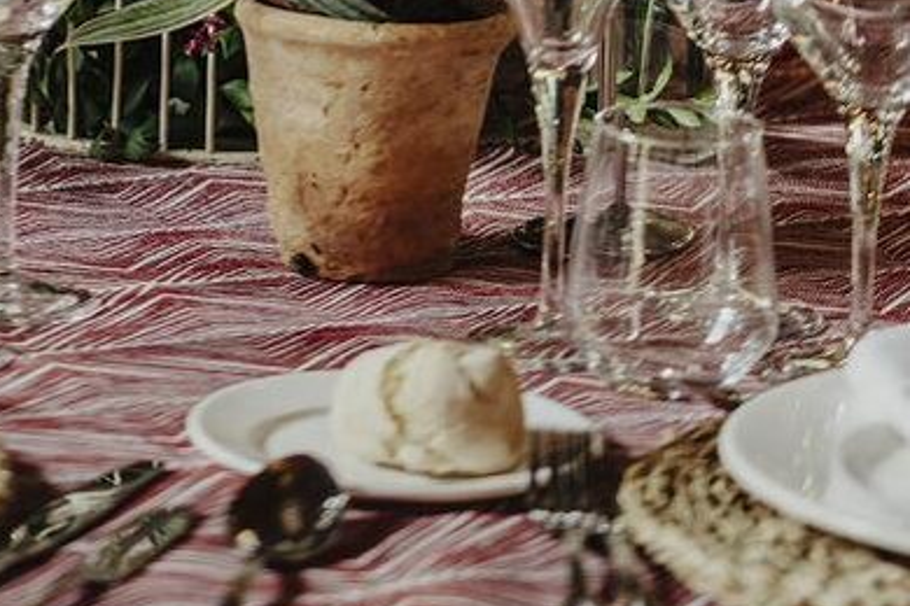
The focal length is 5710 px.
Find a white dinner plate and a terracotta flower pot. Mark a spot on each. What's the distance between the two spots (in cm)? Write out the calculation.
White dinner plate: pixel (309, 430), depth ~ 196.8 cm
Terracotta flower pot: pixel (367, 136), depth ~ 210.6 cm
Difference across the image ~ 9.2 cm
Depth difference = 210.6 - 196.8 = 13.8 cm
Distance = sqrt(difference across the image**2 + depth difference**2) = sqrt(9.2**2 + 13.8**2) = 16.6 cm
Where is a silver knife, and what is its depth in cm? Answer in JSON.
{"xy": [19, 551], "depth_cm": 187.2}
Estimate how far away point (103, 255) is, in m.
2.15
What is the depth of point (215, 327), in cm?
208.3
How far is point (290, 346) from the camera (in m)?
2.06
